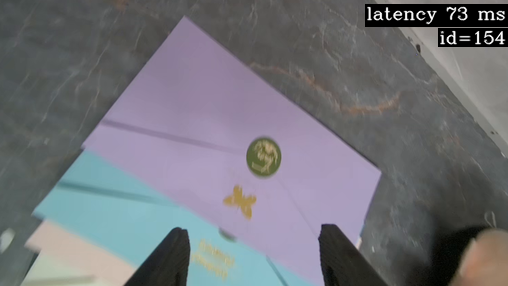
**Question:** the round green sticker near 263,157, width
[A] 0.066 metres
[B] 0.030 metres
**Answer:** B

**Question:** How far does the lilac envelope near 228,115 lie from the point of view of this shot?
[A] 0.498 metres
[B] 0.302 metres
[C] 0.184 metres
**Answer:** C

